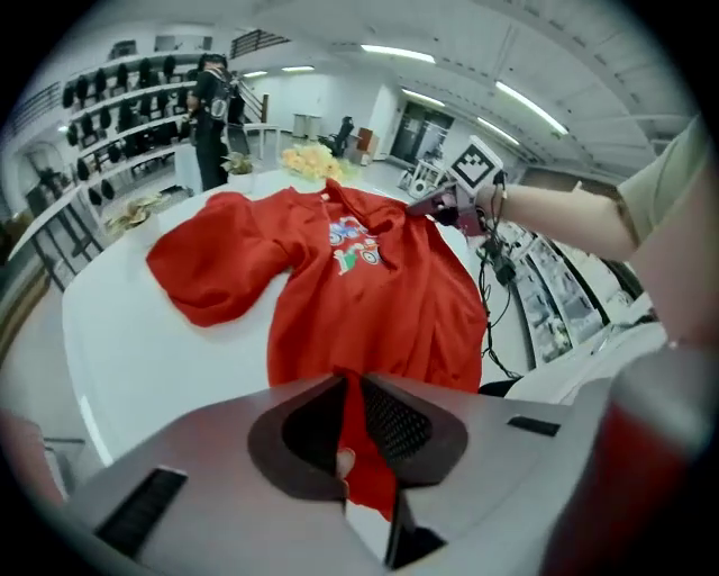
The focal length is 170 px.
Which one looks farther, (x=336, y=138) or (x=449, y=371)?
(x=336, y=138)

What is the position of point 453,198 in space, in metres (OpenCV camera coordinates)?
(0.165, -0.153, 0.246)

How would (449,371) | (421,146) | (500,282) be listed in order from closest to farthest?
1. (449,371)
2. (500,282)
3. (421,146)

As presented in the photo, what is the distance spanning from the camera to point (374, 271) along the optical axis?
0.22m

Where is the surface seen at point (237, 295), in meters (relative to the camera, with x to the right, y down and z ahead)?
(-0.119, 0.007, 0.151)

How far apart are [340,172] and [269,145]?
4.86 meters

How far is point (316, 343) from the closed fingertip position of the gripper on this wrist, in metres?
0.06

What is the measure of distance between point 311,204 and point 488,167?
29.8cm

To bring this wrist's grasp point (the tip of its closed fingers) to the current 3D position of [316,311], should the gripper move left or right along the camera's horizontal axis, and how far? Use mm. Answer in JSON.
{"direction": "left", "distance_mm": 49}

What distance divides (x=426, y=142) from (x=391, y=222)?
7540mm

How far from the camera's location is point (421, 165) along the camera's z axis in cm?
325.2

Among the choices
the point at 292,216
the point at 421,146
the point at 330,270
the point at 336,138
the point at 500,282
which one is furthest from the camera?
the point at 421,146

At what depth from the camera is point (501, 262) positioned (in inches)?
86.82

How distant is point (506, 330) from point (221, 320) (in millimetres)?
2375

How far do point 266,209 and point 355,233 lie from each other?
15.0 centimetres

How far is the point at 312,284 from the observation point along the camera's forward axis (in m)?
0.18

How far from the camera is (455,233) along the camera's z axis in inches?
19.32

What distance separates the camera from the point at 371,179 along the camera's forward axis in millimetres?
3440

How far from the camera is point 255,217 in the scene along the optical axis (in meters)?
0.22

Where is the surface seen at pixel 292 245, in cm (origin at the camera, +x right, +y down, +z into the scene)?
(-8.0, -5.4, 20.4)

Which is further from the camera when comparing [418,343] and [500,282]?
[500,282]

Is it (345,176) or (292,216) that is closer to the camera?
(292,216)

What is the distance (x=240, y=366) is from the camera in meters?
0.13

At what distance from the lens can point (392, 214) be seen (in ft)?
1.02

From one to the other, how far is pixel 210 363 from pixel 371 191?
0.55 m

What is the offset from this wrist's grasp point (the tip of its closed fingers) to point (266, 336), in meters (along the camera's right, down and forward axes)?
(-0.096, -0.005, 0.044)

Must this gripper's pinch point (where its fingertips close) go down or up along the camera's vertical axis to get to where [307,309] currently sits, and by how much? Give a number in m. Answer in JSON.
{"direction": "up", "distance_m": 0.032}
